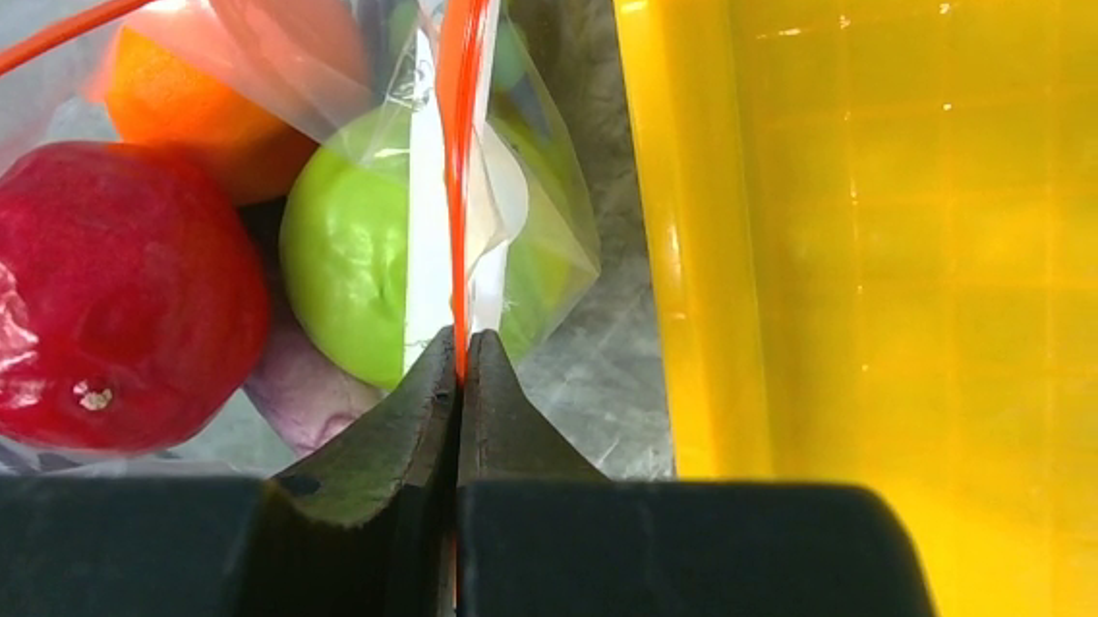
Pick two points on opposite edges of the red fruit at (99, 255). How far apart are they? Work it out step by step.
Actual size: about 7.3 cm
Edges: (86, 449), (108, 144)
Size in pixels = sqrt((108 - 86)^2 + (449 - 144)^2) = 306 px
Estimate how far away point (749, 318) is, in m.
0.252
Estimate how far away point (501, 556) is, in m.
0.032
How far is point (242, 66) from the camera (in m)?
0.195
